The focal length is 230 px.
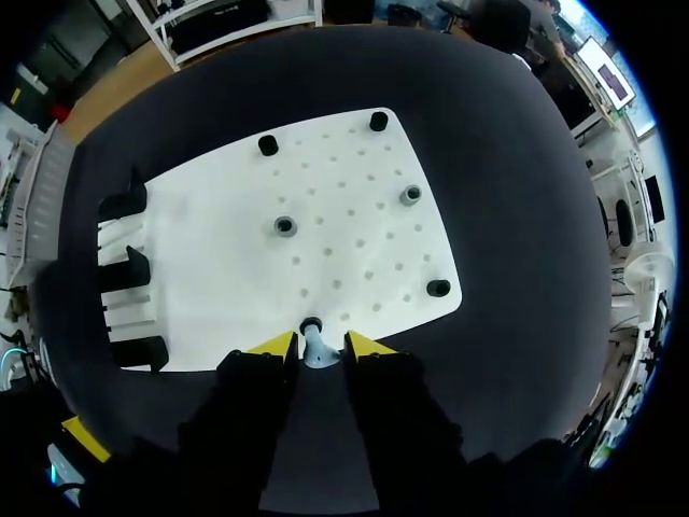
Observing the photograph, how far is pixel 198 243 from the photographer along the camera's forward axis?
5.43 inches

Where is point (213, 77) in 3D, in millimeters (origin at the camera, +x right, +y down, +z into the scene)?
(-126, -190, 168)

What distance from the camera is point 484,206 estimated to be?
0.482ft

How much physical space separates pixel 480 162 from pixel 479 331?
0.137m

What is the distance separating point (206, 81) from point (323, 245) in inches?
8.88

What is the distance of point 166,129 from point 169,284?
15.5cm

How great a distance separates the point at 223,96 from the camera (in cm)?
16.2

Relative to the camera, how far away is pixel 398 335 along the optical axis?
0.136m

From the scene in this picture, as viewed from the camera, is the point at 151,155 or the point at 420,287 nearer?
the point at 420,287

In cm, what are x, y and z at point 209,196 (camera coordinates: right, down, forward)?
(-8.5, -3.9, 14.2)

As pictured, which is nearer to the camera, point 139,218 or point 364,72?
point 139,218

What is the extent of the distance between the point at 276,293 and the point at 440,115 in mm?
196

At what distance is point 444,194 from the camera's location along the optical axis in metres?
0.147

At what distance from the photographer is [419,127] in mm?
155

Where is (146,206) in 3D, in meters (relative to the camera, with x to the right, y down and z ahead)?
(-0.152, -0.038, 0.142)

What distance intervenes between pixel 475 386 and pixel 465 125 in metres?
0.223

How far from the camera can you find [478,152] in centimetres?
15.3

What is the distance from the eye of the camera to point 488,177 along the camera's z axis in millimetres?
150

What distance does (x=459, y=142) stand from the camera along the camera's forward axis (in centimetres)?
15.4

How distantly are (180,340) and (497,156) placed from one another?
11.94 inches

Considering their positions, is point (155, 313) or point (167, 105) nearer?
point (155, 313)
